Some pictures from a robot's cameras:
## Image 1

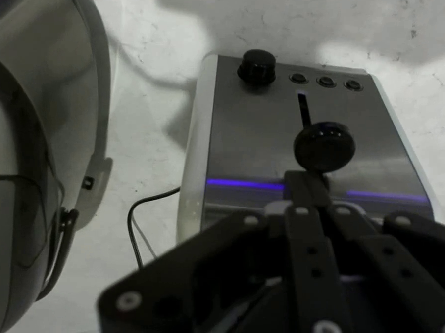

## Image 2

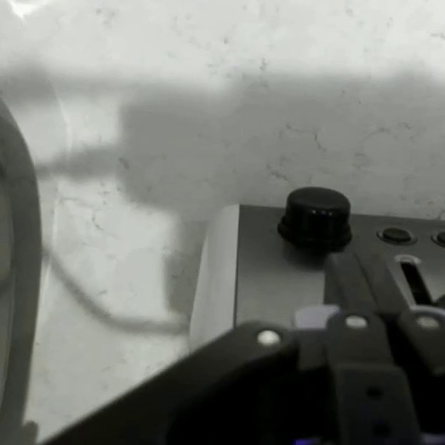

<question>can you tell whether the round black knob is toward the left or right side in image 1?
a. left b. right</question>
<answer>b. right</answer>
